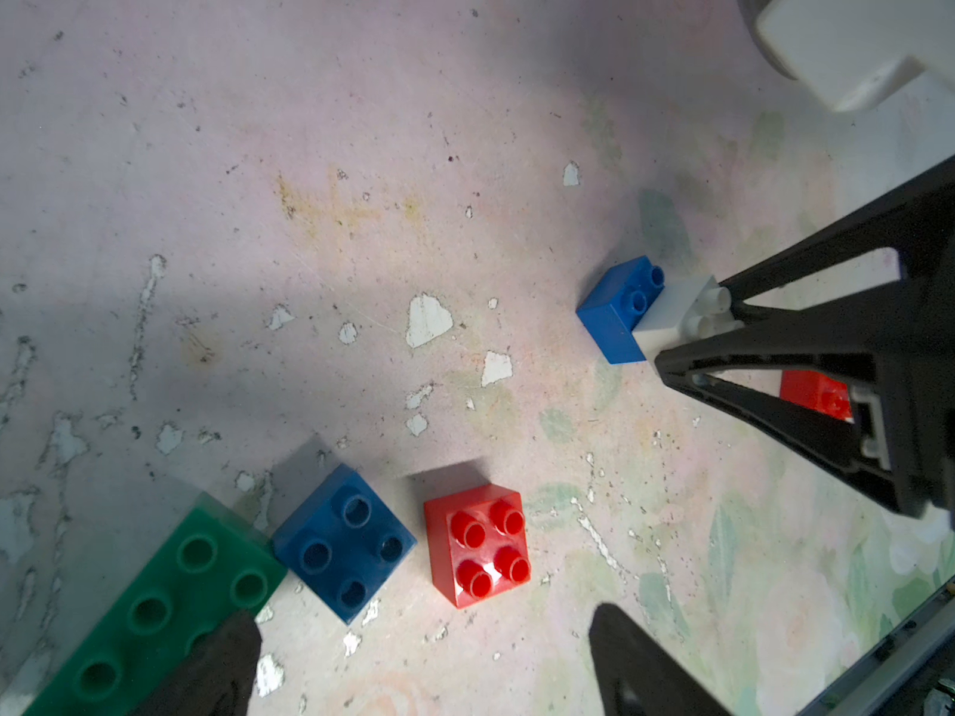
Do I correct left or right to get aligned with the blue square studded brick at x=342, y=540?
left
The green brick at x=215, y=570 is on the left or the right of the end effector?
left
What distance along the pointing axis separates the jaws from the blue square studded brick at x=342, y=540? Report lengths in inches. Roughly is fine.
1
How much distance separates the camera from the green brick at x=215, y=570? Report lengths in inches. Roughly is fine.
4
